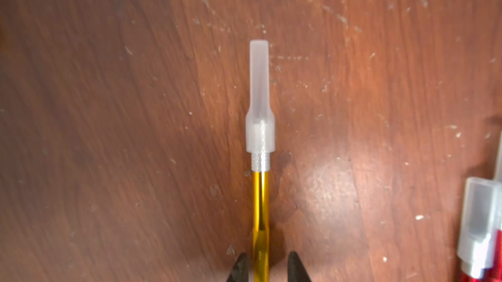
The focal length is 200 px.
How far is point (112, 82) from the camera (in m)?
0.09
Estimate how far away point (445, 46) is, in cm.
8.7
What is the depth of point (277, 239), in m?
0.10
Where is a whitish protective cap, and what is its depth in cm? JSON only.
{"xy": [483, 190], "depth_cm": 9.4}
